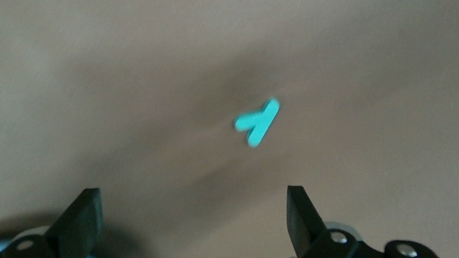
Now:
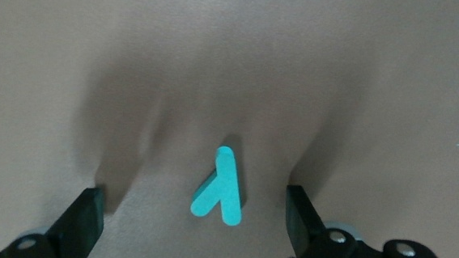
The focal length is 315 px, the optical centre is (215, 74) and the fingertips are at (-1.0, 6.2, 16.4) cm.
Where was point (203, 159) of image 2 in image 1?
[255, 101]
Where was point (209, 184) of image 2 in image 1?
[254, 115]
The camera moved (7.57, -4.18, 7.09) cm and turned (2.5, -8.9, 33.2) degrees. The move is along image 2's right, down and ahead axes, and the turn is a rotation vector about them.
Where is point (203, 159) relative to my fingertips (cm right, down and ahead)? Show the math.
Same point in image 1: (255, 101)
Lens distortion: small
With the camera's turn undone = (255, 101) rotated by (-2.5, 8.9, -33.2) degrees = (316, 74)
Parallax in x = 316 − 203 = 113 px
Pixels from centre = 316 − 215 = 101 px
Depth = (focal length × move right − pixels from centre × move ahead) ÷ parallax = (315 × 7.57 − 101 × 7.09) ÷ 113 = (2384.55 − 716.09) ÷ 113 = 1668.46 ÷ 113 = 14.8 cm
Right of the camera = (x − centre x) × depth ÷ focal length = (203 − 215) × 14.8 ÷ 315 = -0.6 cm
Down from the camera = (y − centre y) × depth ÷ focal length = (159 − 74) × 14.8 ÷ 315 = 4.0 cm
Offset = (right, down, depth) − fingertips = (-0.6, 4.0, 14.8) − (-1.0, 6.2, 16.4) = (0.4, -2.2, -1.6) cm
Is that point where the fingertips would close? no
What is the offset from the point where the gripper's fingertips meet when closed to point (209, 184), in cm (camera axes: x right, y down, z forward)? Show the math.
Same point in image 1: (254, 115)
Lens distortion: small
With the camera's turn undone = (254, 115) rotated by (-2.5, 8.9, -33.2) degrees = (324, 87)
Parallax in x = 324 − 209 = 115 px
Pixels from centre = 324 − 215 = 109 px
Depth = (focal length × move right − pixels from centre × move ahead) ÷ parallax = (315 × 7.57 − 109 × 7.09) ÷ 115 = (2384.55 − 772.81) ÷ 115 = 1611.74 ÷ 115 = 14.0 cm
Right of the camera = (x − centre x) × depth ÷ focal length = (209 − 215) × 14.0 ÷ 315 = -0.3 cm
Down from the camera = (y − centre y) × depth ÷ focal length = (184 − 74) × 14.0 ÷ 315 = 4.9 cm
Offset = (right, down, depth) − fingertips = (-0.3, 4.9, 14.0) − (-1.0, 6.2, 16.4) = (0.7, -1.3, -2.4) cm
Is that point where the fingertips would close? maybe
